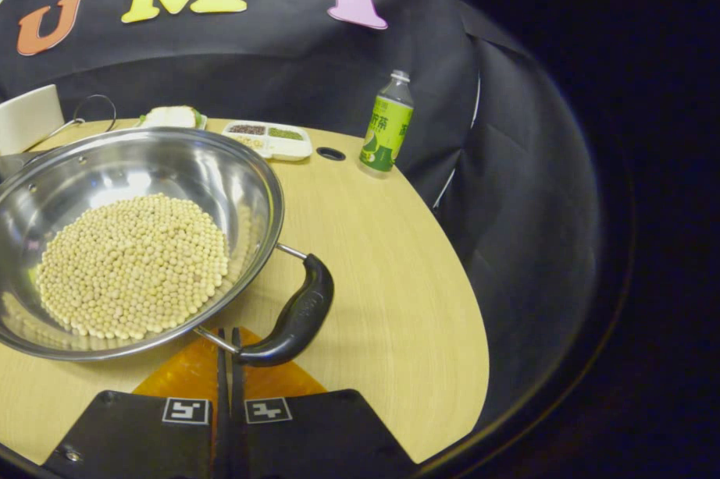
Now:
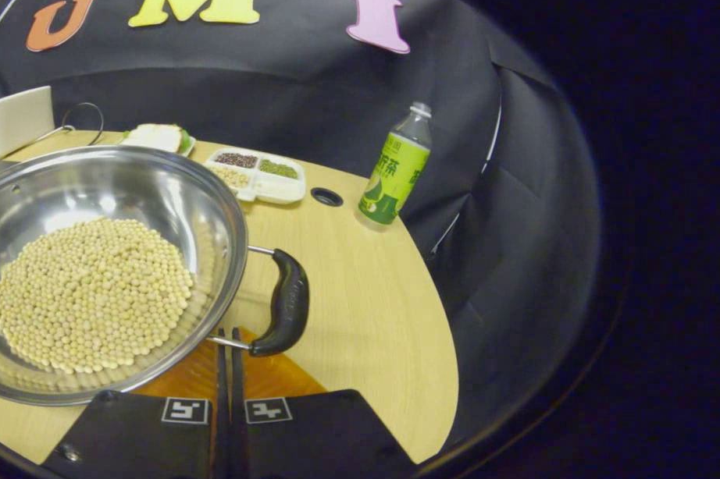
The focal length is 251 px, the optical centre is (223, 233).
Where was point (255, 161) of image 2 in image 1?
[264, 129]
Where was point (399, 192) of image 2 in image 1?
[392, 143]
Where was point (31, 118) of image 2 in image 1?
[43, 114]
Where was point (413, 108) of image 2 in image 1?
[393, 74]
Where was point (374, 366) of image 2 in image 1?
[397, 275]
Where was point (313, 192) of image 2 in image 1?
[318, 150]
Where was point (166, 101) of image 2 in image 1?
[169, 87]
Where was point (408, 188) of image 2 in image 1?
[399, 139]
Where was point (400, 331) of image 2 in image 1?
[412, 251]
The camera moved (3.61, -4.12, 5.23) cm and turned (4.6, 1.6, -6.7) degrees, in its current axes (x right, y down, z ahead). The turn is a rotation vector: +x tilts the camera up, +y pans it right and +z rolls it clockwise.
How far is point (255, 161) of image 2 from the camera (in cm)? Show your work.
Match in image 1: (264, 129)
Lens distortion: too large to triangulate
Depth by eye ≈ 41.5 cm
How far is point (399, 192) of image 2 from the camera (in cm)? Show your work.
Match in image 1: (392, 143)
Lens distortion: too large to triangulate
Depth by eye ≈ 26.8 cm
